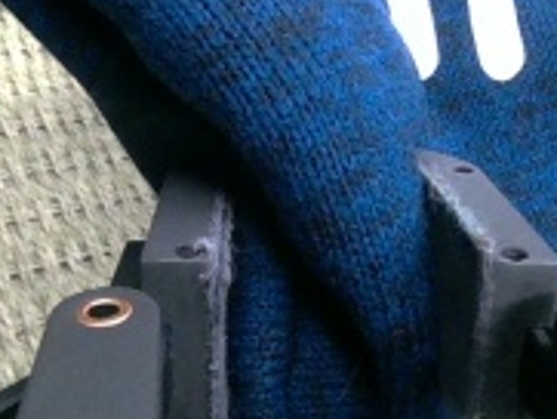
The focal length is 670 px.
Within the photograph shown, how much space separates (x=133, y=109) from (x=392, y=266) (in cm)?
4.3

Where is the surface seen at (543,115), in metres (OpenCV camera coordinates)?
(0.059, -0.021, 0.149)

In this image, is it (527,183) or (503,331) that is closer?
(503,331)

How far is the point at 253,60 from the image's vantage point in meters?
0.078

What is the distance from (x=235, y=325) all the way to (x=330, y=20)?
0.042 metres

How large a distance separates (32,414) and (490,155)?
0.330 feet

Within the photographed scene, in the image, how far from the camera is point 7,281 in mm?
280

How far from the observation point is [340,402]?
0.305 ft

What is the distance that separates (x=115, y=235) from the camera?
31.2 cm

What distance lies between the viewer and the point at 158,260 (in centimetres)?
7.5

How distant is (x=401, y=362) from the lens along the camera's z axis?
0.088m

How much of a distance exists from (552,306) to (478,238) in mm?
10

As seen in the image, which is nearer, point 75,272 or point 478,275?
point 478,275

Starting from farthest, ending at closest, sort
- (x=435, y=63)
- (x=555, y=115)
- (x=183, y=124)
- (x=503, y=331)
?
(x=555, y=115)
(x=435, y=63)
(x=183, y=124)
(x=503, y=331)

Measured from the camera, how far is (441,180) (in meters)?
0.089

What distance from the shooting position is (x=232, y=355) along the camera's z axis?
9.1 cm

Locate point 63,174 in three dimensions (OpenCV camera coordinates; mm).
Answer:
(-104, -17, 319)

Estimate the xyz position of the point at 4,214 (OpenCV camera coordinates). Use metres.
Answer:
(-0.122, 0.002, 0.295)

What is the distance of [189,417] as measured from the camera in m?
0.081

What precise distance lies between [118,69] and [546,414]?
69mm

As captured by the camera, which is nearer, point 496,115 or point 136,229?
point 496,115

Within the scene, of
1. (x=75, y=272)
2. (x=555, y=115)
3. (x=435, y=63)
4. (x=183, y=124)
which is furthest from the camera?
(x=75, y=272)

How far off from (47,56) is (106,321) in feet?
1.059
